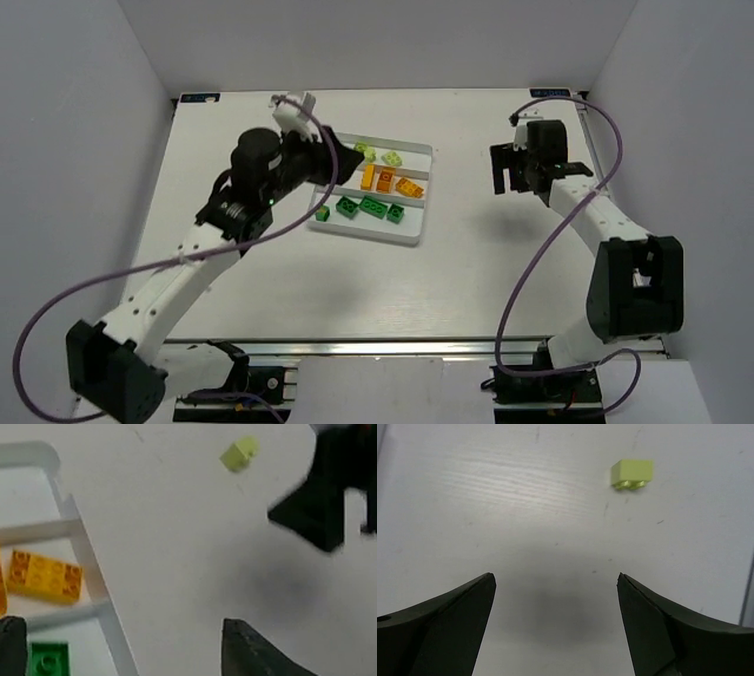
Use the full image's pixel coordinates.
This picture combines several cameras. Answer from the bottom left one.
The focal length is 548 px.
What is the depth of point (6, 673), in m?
0.128
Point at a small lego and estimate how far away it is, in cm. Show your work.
Pixel: (237, 453)
Endpoints: (227, 467), (256, 438)
Apparent size = sqrt((256 - 227)**2 + (467 - 438)**2) = 41 px
Actual size ~ 4.6 cm
Distance from the camera = focal length * actual size / apparent size = 548 * 4.6 / 41 = 61.5 cm
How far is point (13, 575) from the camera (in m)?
0.444
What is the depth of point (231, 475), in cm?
63.7
